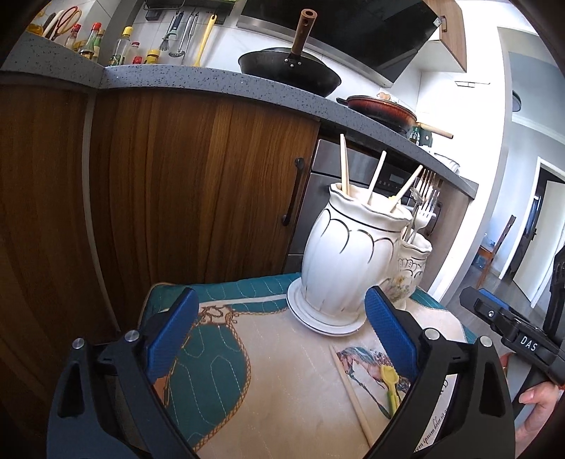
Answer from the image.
Query: I want to know how far the point at x=172, y=85 is from the camera. Measure in centimetres. Tell me briefly.
Result: Depth: 26.8 cm.
Query: I want to know how far the holder seen at x=335, y=254 is from the camera. Measure in centimetres. Tell me briefly.
Result: Depth: 17.9 cm.
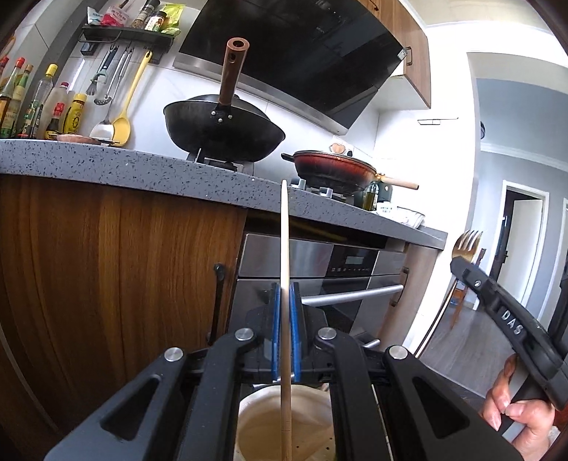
Query: I want to know how far the point at x=159, y=158 is from the camera. Measure in centimetres. Tell me briefly.
Result: Depth: 22.7 cm.
Query: I want to know how far the point at x=207, y=227 is from the camera. Measure in centimetres. Tell me briefly.
Result: Depth: 31.1 cm.
